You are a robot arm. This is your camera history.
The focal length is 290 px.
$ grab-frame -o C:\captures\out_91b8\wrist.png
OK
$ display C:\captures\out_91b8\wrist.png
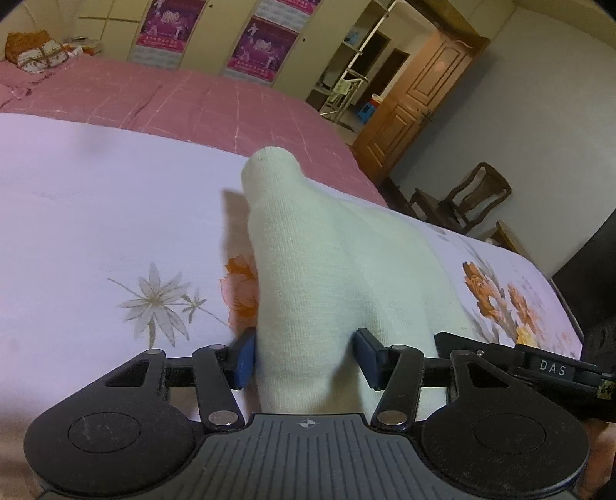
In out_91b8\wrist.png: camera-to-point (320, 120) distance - 1.56 metres
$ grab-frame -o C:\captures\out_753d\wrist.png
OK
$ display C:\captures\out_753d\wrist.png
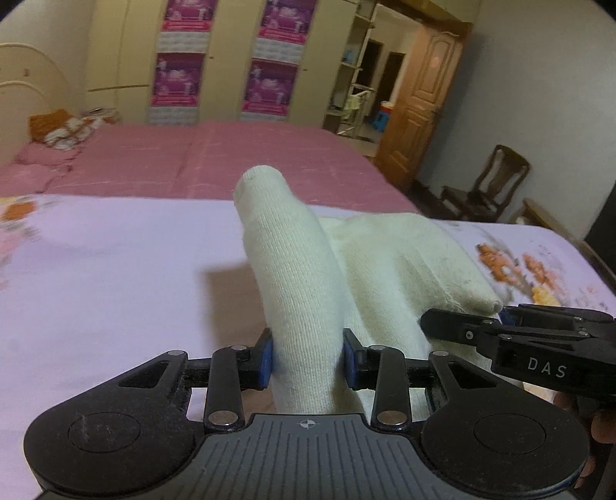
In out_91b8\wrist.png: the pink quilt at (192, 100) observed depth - 0.96 metres
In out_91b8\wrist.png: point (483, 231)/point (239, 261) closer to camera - point (239, 261)
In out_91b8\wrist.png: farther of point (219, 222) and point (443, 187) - point (443, 187)
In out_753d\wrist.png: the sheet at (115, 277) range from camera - 0.26 metres
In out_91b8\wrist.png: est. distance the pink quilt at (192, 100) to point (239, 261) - 1.09 metres
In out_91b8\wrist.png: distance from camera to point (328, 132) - 1.46 metres
